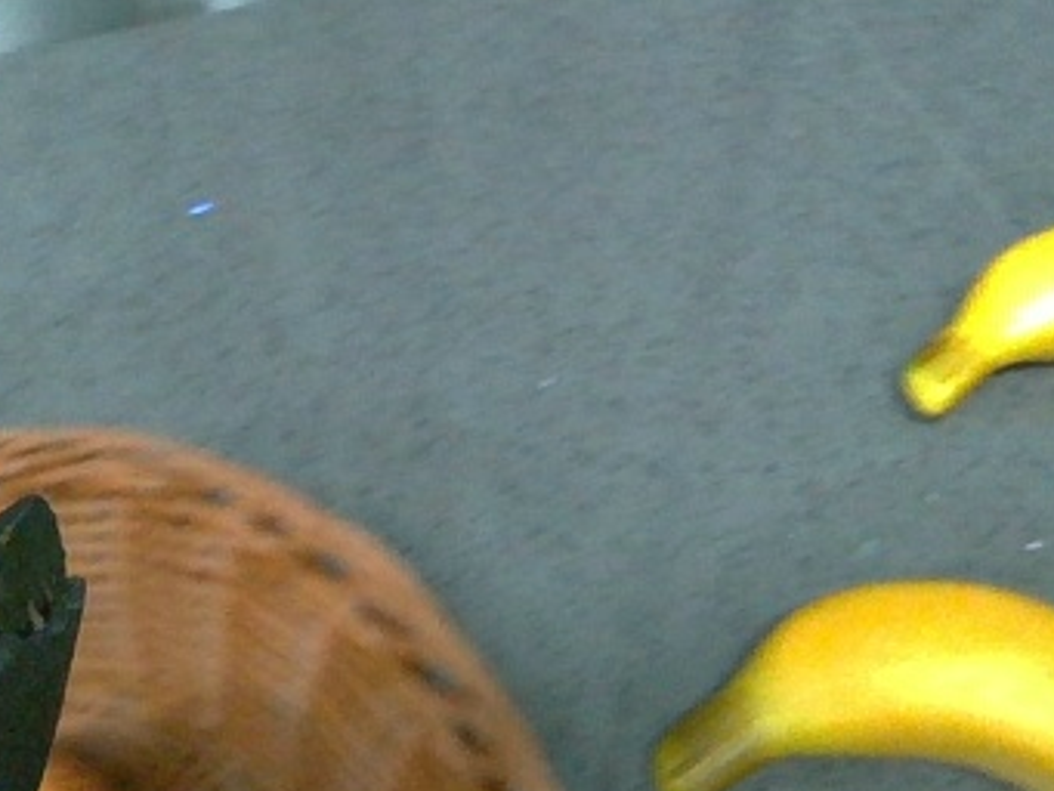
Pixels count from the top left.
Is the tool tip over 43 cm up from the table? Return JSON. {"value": false}
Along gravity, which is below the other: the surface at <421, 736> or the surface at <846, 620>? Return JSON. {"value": "surface at <846, 620>"}
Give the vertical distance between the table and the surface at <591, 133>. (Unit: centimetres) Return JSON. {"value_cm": 0.0}
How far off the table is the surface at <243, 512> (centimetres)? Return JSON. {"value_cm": 6.7}
